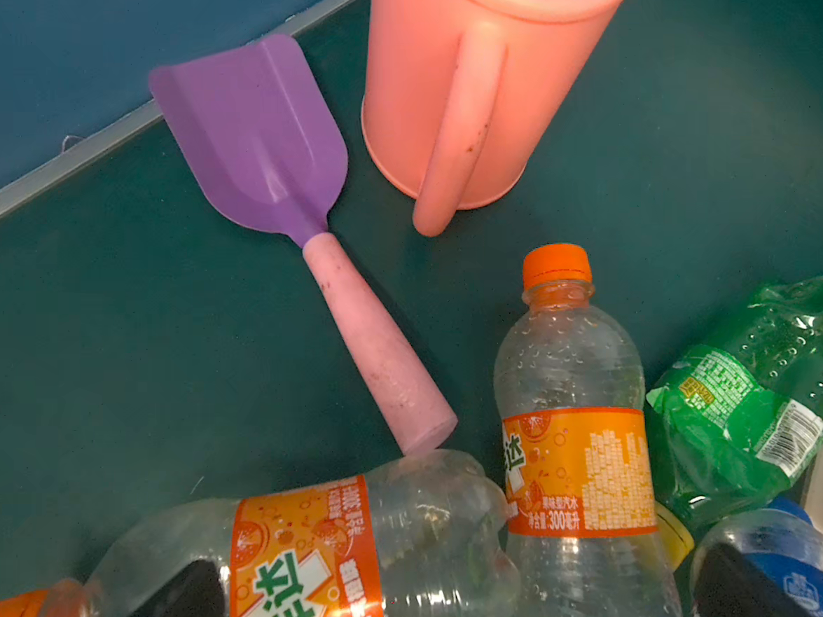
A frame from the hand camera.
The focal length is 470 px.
After a quarter turn clockwise of the image, which of the purple shovel or the crushed green bottle @ x=744, y=401 lies closer to the right edge? -> the purple shovel
Which way, right or left, would the purple shovel travel in the picture if someone kicked it straight at the crushed green bottle @ x=744, y=401? -> right
If the crushed green bottle @ x=744, y=401 tows the purple shovel behind it, which way is the pair heading in the image, left or right? -> right
